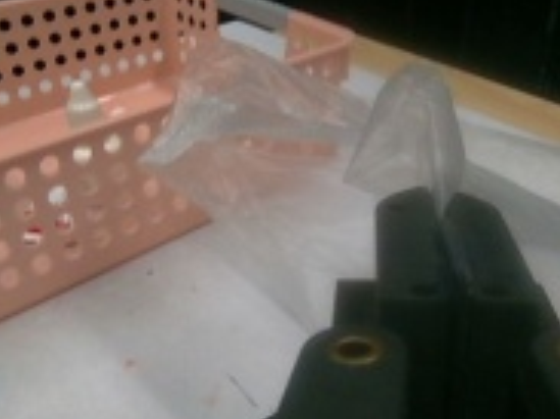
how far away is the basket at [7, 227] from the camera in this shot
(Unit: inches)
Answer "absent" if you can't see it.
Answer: 12.1
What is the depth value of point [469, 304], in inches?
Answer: 2.9
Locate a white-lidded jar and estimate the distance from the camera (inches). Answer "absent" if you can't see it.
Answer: absent
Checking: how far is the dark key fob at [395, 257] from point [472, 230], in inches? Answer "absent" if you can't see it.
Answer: absent
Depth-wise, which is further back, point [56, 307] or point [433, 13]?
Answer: point [433, 13]
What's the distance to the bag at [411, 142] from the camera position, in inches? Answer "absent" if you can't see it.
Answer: 5.4
